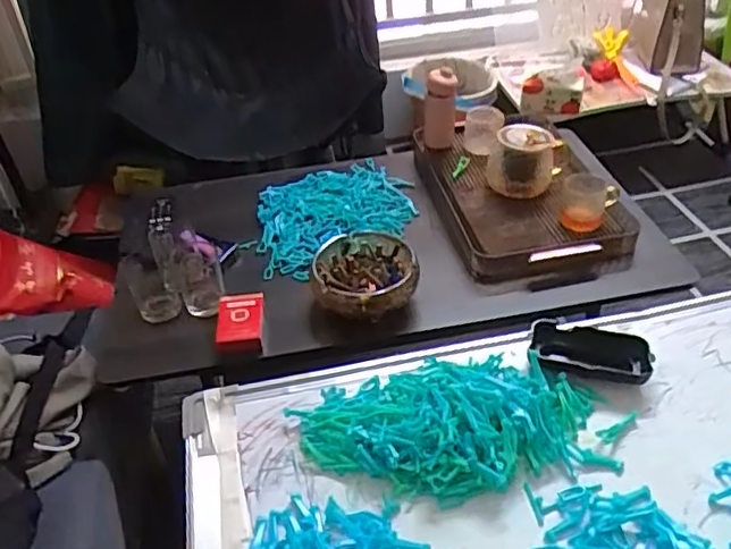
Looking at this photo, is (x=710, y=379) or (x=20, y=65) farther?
(x=20, y=65)

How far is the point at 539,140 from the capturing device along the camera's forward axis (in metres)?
0.966

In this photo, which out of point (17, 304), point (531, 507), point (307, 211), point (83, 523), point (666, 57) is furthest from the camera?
point (666, 57)

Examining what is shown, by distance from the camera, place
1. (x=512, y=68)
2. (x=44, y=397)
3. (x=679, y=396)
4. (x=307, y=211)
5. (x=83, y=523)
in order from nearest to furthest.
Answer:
(x=679, y=396) → (x=83, y=523) → (x=44, y=397) → (x=307, y=211) → (x=512, y=68)

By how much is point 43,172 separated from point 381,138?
106.4 centimetres

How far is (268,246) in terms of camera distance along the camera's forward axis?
100.8 centimetres

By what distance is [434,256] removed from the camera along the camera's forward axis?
0.945 m

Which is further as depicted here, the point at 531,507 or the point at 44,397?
the point at 44,397

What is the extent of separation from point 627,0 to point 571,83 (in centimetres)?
40.3

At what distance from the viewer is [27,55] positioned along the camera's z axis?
1.873m

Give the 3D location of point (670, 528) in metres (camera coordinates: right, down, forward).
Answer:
(0.226, 0.188, 0.488)

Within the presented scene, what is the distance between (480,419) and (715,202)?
1.436 m

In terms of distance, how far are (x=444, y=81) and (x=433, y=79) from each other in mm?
25

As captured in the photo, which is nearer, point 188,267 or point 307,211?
point 188,267

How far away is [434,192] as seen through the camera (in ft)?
3.508

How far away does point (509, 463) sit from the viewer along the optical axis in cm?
52.8

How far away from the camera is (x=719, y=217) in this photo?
163.4 centimetres

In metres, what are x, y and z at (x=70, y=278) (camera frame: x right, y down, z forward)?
(-0.647, 0.009, 1.445)

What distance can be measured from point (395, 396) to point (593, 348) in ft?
0.665

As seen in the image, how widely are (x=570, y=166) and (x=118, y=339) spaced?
2.376 feet

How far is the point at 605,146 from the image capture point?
5.577ft

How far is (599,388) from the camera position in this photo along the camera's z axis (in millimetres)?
600

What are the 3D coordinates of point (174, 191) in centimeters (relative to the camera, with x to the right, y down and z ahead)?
(-36.1, -15.7, 124.2)
